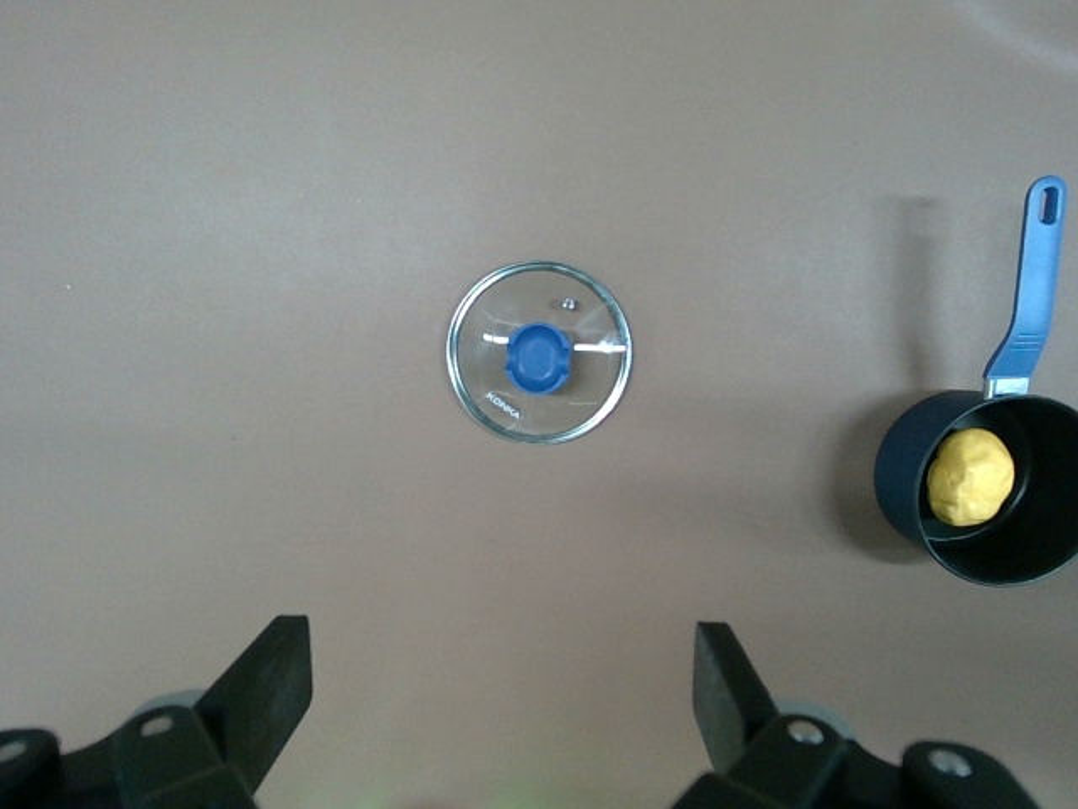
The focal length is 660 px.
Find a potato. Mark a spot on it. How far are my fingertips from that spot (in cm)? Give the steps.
Where the fingertips would meet: pixel (503, 658), depth: about 16.4 cm
Potato: pixel (969, 477), depth: about 57.5 cm
Forward = object depth - fingertip depth = 57.5 - 16.4 = 41.1 cm
Right of the fingertips: about 38.8 cm
Down from the fingertips: about -0.4 cm
Distance = sqrt(forward^2 + right^2 + down^2) = sqrt(41.1^2 + 38.8^2 + (-0.4)^2) = 56.5 cm
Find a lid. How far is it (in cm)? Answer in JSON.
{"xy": [539, 353], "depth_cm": 56.7}
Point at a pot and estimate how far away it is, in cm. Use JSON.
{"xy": [901, 489], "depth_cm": 59.3}
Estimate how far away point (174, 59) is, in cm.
57.9
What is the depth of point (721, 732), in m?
0.13
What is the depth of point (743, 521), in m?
0.65
